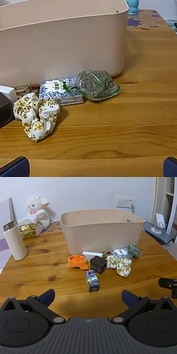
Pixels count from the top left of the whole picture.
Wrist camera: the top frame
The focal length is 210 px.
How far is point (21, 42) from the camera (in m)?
0.274
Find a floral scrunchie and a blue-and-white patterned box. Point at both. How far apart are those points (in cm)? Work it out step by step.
Floral scrunchie: at (37, 117), depth ≈ 27.2 cm
Blue-and-white patterned box: at (60, 93), depth ≈ 29.6 cm
Gap in the image plane ≈ 4.2 cm
Depth gap = 29.6 - 27.2 = 2.4 cm
Distance = √(gap in the image plane² + depth gap²) = √(4.2² + 2.4²) = 4.8 cm
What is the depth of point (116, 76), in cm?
35.9
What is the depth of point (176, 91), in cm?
32.2
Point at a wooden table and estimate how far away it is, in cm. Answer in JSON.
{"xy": [157, 115], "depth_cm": 28.3}
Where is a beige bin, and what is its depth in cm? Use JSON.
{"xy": [44, 45], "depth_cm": 28.4}
